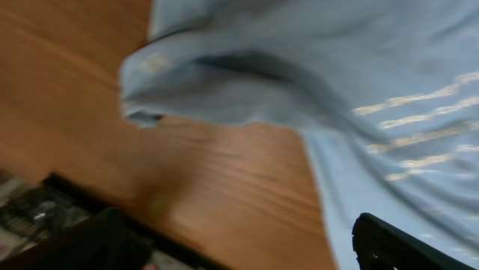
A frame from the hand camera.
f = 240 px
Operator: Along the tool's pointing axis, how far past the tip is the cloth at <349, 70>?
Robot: 124 millimeters
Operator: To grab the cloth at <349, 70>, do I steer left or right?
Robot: Right
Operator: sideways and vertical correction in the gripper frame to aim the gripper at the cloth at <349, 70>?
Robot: Right: 87 millimeters, up: 34 millimeters
